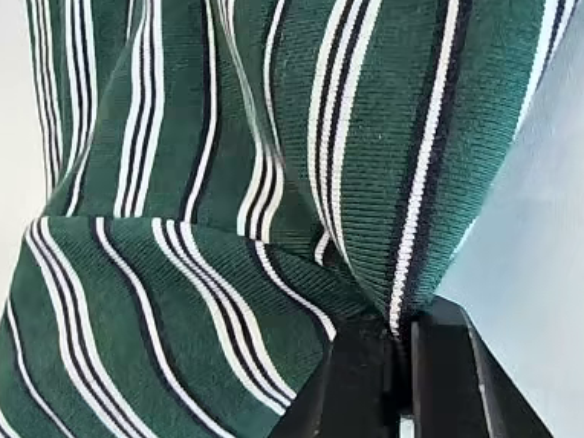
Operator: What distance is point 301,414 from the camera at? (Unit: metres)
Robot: Estimated at 0.062 m.
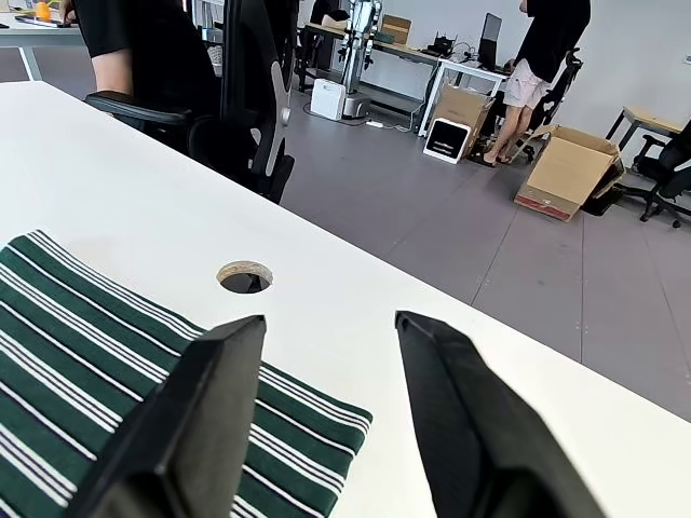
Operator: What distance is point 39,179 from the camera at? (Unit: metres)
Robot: Estimated at 0.367 m.
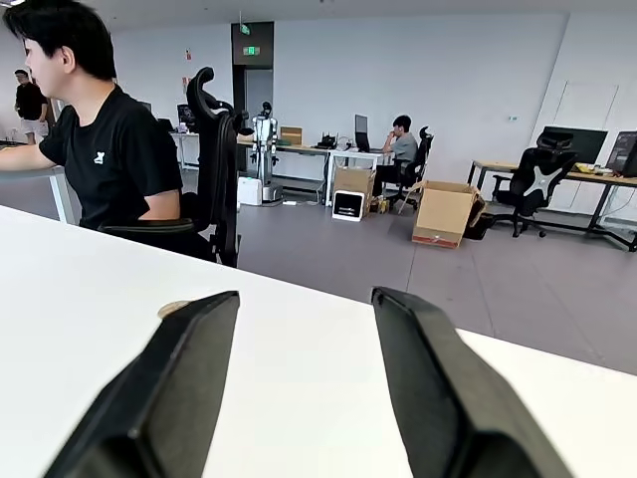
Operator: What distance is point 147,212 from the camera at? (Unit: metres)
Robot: Estimated at 0.861 m.
